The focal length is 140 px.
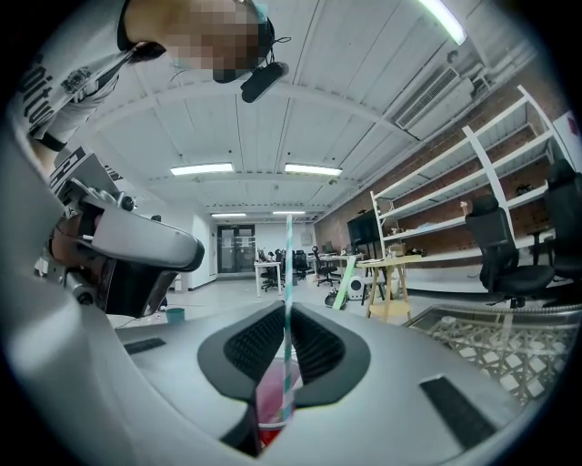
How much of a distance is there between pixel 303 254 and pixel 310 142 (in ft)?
11.091

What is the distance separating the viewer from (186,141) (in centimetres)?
167.8

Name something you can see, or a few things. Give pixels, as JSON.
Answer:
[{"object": "straw", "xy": [288, 290]}]

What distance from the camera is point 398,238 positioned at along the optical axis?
2.134 meters

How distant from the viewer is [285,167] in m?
2.263

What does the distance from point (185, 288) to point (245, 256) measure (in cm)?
223.2

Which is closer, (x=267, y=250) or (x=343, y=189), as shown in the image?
(x=343, y=189)

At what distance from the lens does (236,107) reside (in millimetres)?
1368

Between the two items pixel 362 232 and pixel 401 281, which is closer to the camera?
pixel 401 281

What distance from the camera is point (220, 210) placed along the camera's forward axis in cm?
426.0

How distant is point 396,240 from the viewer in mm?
2183

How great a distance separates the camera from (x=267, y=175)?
288.2 cm

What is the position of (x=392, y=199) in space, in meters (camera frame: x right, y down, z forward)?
(2.064, -0.631, 2.364)

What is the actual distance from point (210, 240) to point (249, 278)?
194.8 cm

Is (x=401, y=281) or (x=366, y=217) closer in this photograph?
(x=401, y=281)

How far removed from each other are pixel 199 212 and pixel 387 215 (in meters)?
4.802

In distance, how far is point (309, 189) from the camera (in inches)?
150.13

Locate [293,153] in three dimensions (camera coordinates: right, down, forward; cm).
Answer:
(5.9, -145.8, 237.6)
